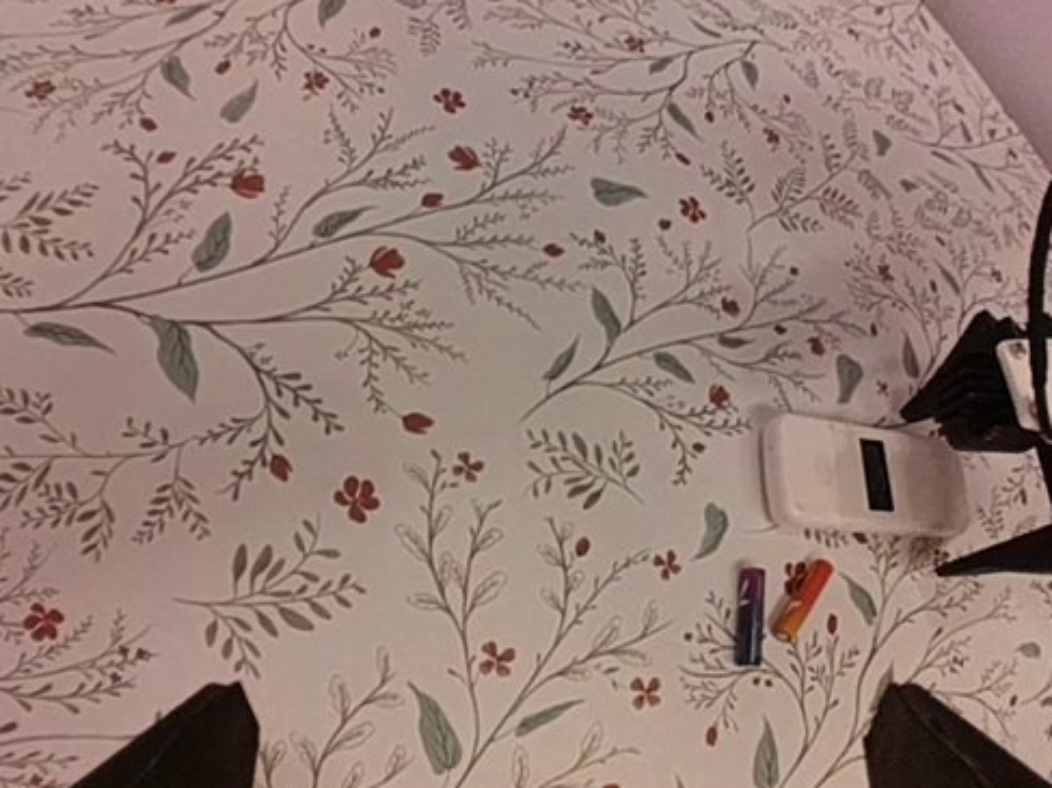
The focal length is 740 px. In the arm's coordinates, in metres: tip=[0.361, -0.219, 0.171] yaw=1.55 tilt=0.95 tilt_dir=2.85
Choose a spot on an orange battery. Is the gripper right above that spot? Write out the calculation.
Orange battery: pixel (789, 625)
Spot straight below the gripper: (388, 714)
Gap right in the picture ≈ 0.169 m
Gap up in the picture ≈ 0.038 m
Picture right, in the arm's axes = (cos(yaw), sin(yaw)) = (cos(1.55), sin(1.55)) = (0.021, 1.000)
Picture up, in the arm's axes = (-sin(yaw), cos(yaw)) = (-1.000, 0.021)
Move = gap right * picture right + gap up * picture up = 0.169 * (0.021, 1.000) + 0.038 * (-1.000, 0.021) = (-0.034, 0.170) m
New position = tip + move = (0.361, -0.219) + (-0.034, 0.170) = (0.327, -0.049) m
Distance to move = sqrt((-0.034)^2 + 0.170^2) = 0.173 m
Lined up (within 0.02 m)? 0.173 >= 0.02, so no
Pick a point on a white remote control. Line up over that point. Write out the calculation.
White remote control: pixel (832, 473)
Spot straight below the gripper: (388, 714)
Gap right in the picture ≈ 0.194 m
Gap up in the picture ≈ 0.107 m
Picture right, in the arm's axes = (cos(yaw), sin(yaw)) = (cos(1.55), sin(1.55)) = (0.021, 1.000)
Picture up, in the arm's axes = (-sin(yaw), cos(yaw)) = (-1.000, 0.021)
Move = gap right * picture right + gap up * picture up = 0.194 * (0.021, 1.000) + 0.107 * (-1.000, 0.021) = (-0.103, 0.196) m
New position = tip + move = (0.361, -0.219) + (-0.103, 0.196) = (0.258, -0.023) m
Distance to move = sqrt((-0.103)^2 + 0.196^2) = 0.221 m
Lined up already (within 0.02 m)? 0.221 >= 0.02, so no
